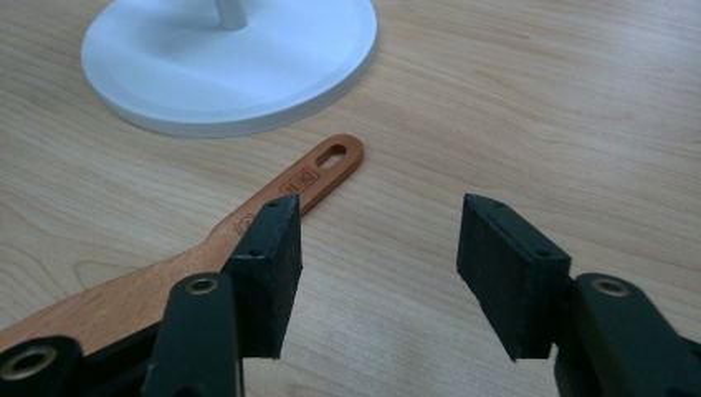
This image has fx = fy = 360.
The spot at (101, 65) lies at roughly 235 mm from the camera.
The range from the camera to the spot at (670, 171) is 199 mm.
The front-to-back separation from the spot at (577, 257) back to the spot at (579, 52) is 92 mm.
In terms of distance to the camera, between the spot at (528, 328) and the spot at (397, 291) the larger belongs to the spot at (397, 291).
Relative to the camera, the spot at (566, 161) sits at a depth of 203 mm.
The distance from the spot at (101, 65) to the spot at (670, 171) is 352 mm.
A string stretched from the spot at (577, 257) to the spot at (566, 161) would measure 61 mm.
